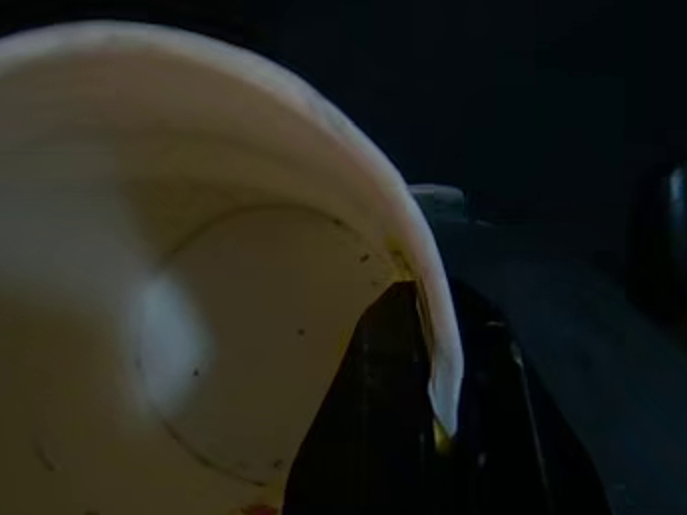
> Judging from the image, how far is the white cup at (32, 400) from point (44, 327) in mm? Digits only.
12
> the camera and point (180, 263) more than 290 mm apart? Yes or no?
No.
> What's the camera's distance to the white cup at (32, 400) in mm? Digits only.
132
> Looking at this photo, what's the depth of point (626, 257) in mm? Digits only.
616
